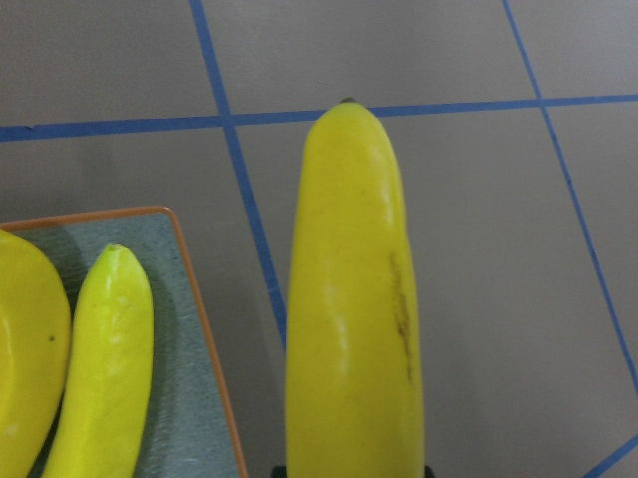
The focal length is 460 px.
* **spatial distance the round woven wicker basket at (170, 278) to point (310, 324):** not visible
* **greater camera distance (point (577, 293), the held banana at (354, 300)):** point (577, 293)
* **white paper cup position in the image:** white paper cup not found
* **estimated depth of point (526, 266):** 0.470 m
